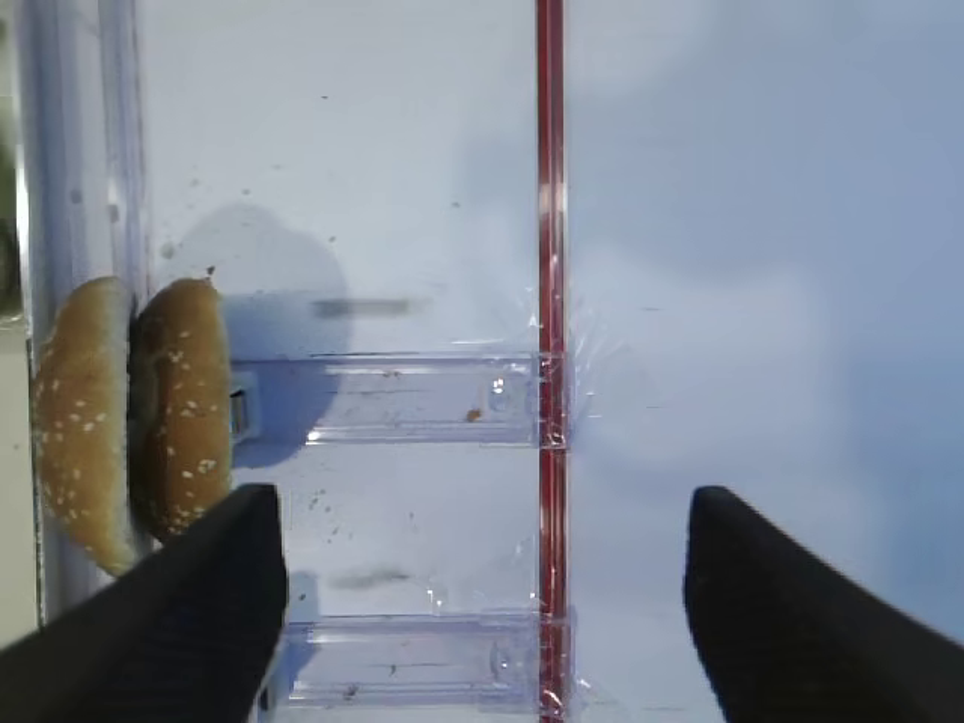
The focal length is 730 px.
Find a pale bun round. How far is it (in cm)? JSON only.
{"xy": [79, 395], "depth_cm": 19.6}
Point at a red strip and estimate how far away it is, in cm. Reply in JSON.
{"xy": [553, 549], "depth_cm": 30.0}
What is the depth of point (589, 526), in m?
0.299
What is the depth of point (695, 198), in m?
0.289
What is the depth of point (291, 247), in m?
0.291
